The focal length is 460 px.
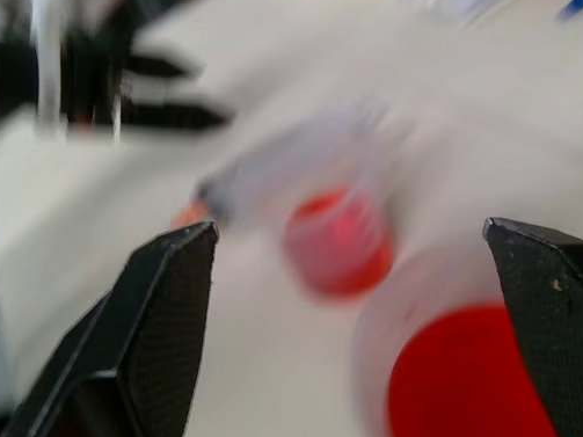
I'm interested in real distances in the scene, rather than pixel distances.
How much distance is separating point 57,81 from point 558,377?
1.003ft

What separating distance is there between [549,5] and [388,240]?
11.73 inches

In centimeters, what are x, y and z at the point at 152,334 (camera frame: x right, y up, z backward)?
(-1.9, -1.6, -6.5)

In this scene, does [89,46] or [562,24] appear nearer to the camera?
[89,46]

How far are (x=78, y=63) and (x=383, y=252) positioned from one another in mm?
225

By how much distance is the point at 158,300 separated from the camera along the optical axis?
0.223ft

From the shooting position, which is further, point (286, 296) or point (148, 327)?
point (286, 296)

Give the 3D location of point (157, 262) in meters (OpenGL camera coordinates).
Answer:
(-0.021, -0.007, -0.072)

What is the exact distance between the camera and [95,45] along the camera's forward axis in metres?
0.297

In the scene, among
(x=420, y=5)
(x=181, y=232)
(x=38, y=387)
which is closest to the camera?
(x=38, y=387)

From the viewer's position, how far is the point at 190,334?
0.269 feet

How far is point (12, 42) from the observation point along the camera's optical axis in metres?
0.275

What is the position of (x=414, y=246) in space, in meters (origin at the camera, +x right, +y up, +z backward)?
(0.080, -0.018, -0.294)

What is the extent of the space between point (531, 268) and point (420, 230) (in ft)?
0.734

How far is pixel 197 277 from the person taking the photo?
0.086m

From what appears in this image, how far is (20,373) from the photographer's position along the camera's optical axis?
1.139ft

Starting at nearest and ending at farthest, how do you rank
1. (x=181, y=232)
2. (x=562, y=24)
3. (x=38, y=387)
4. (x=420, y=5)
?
1. (x=38, y=387)
2. (x=181, y=232)
3. (x=562, y=24)
4. (x=420, y=5)

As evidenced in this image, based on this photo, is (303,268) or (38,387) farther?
(303,268)

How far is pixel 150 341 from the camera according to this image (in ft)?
0.214

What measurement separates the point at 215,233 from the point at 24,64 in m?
0.247

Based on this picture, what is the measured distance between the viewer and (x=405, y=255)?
11.50 inches

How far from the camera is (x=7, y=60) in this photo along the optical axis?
27.5 cm
